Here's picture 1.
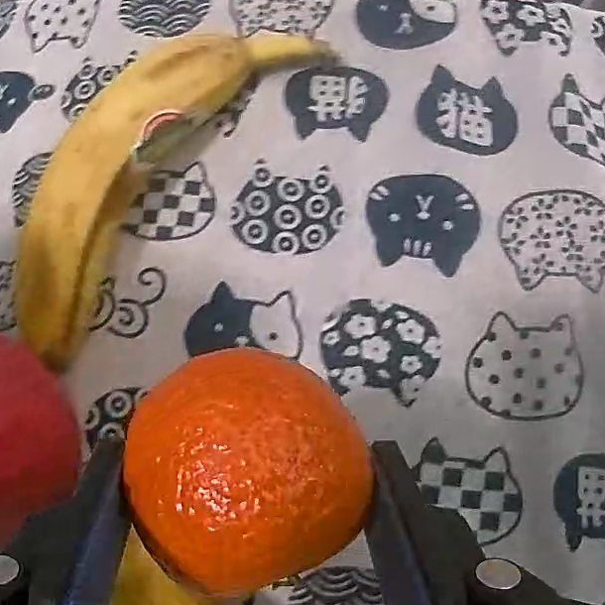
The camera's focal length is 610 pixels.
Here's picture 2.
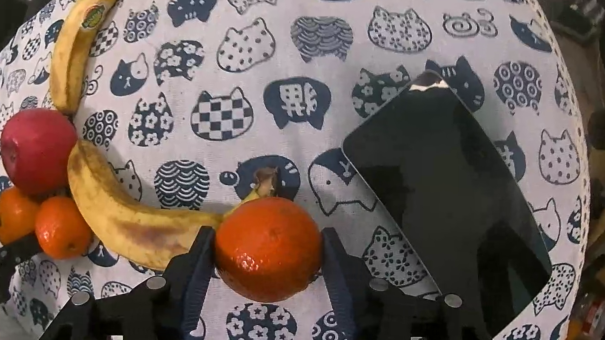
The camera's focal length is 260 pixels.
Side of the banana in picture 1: left.
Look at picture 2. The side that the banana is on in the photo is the left.
